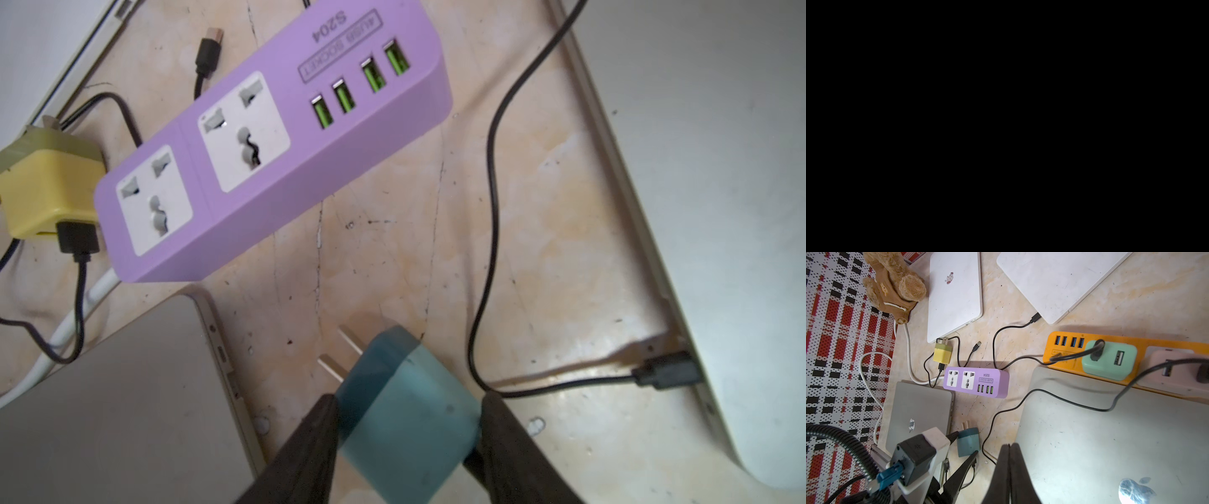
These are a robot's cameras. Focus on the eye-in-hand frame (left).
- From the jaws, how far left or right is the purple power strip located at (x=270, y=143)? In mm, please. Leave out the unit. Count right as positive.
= -50
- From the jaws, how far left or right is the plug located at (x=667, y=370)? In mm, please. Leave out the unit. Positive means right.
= +84
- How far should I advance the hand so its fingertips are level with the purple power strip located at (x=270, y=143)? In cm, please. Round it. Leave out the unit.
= 5
